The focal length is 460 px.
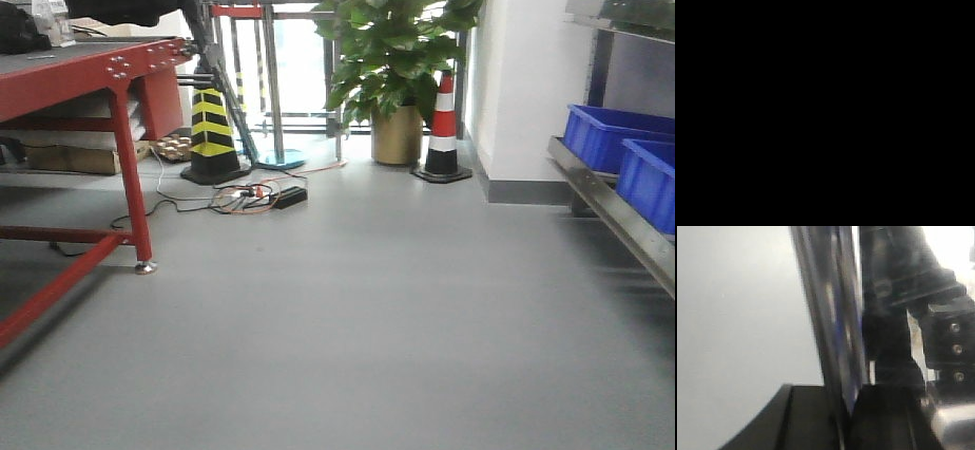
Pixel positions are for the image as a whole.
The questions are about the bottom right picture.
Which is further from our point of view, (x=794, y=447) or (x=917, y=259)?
(x=917, y=259)

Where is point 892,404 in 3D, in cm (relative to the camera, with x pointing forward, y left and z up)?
(10.7, -1.5, -1.5)

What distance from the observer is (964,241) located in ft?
0.629

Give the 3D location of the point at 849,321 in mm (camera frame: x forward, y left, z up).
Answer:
(146, -7, 5)

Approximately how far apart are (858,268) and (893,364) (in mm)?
44

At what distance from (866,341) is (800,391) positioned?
3.64 inches

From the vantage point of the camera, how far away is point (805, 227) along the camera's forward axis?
9.9 cm

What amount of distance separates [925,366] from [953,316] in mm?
24

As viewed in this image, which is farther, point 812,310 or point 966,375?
point 966,375

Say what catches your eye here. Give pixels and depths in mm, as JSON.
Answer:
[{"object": "silver stainless-steel tray", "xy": [814, 254], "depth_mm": 101}]

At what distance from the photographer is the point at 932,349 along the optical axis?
195 mm

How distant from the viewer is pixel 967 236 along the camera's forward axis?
0.192 metres

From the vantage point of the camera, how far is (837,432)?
10.0 centimetres

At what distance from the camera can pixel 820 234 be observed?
110mm

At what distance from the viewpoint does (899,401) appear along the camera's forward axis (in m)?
0.109

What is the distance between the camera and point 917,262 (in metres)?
0.188

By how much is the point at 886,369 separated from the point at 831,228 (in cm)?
7.7
